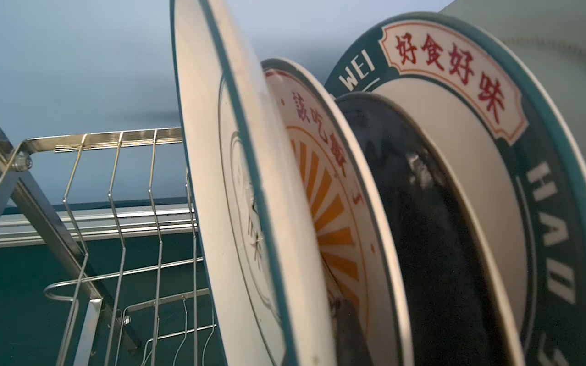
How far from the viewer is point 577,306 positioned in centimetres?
7.6

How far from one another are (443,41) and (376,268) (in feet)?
0.28

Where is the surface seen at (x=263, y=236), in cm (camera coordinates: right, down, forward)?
(-0.6, 1.0, 6.4)

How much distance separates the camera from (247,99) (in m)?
0.07

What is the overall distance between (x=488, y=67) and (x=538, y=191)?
0.04 meters

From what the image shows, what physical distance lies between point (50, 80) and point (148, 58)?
0.11 m

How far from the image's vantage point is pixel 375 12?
1.138 ft

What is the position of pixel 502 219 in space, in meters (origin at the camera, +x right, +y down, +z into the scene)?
(0.071, 0.011, 0.101)

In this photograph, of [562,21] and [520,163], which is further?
[562,21]

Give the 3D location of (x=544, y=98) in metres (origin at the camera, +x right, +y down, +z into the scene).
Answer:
(0.068, -0.021, 0.077)

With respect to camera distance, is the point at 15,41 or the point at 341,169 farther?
the point at 15,41

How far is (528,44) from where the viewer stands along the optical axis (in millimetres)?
138

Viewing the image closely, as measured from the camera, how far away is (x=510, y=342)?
65mm

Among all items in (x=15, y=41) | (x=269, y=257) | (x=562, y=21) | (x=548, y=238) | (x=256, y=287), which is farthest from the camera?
(x=15, y=41)

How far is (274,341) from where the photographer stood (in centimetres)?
17.0

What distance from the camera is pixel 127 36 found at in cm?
33.3

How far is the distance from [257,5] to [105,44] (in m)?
0.17

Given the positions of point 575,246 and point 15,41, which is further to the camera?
point 15,41

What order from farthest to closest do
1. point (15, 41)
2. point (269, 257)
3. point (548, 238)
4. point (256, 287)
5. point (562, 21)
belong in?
point (15, 41)
point (256, 287)
point (562, 21)
point (548, 238)
point (269, 257)

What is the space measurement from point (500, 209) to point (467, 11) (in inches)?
4.67

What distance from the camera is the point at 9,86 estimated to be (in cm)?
35.8

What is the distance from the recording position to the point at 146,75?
0.37 meters

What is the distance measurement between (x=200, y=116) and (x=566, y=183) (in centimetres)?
17.0
